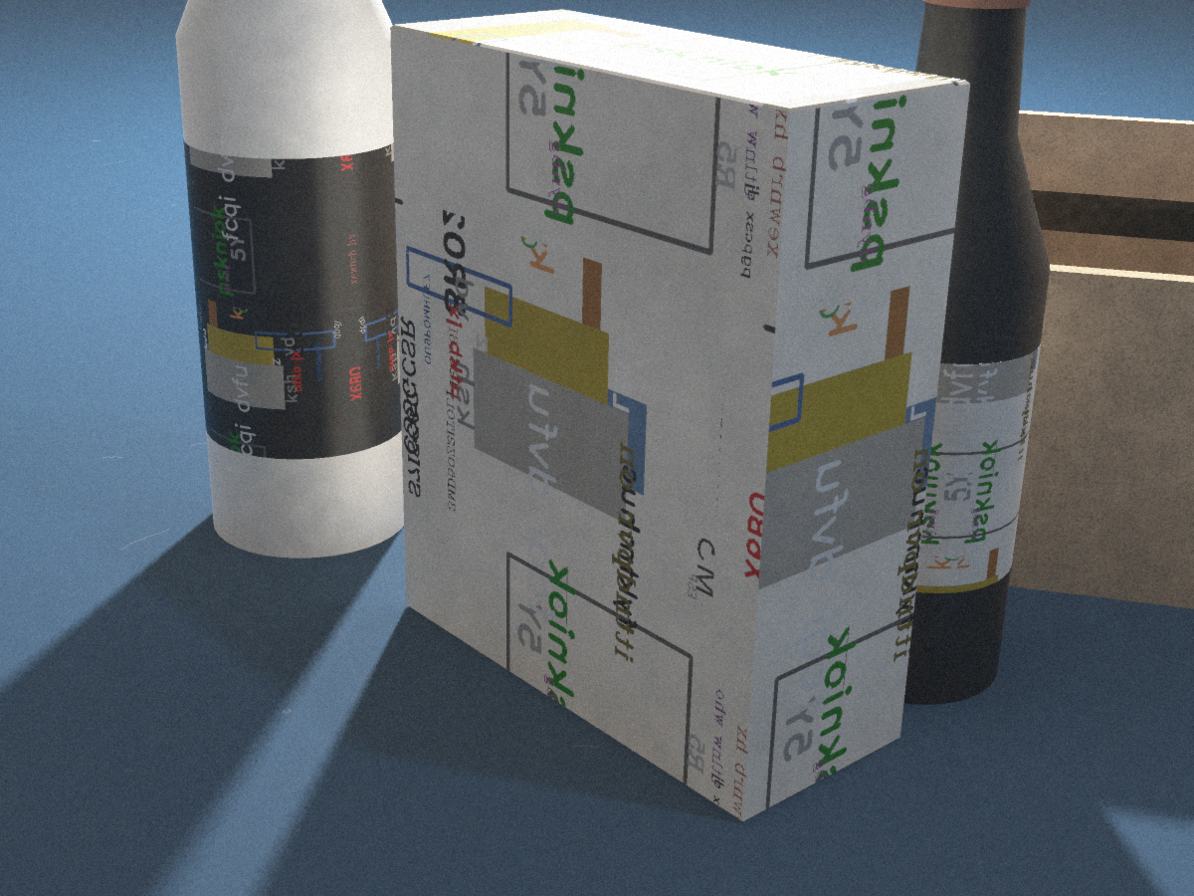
If I'm looking through this camera, how far away is point x=1093, y=754?
Options: 72.4 centimetres | 49.1 centimetres
=> 49.1 centimetres
Camera-wise, the box at x=674, y=377 or point x=339, y=71, which is closer?
Options: point x=339, y=71 | the box at x=674, y=377
=> the box at x=674, y=377
Is point x=22, y=88 further back in the scene than point x=439, y=156?
Options: No | Yes
=> Yes
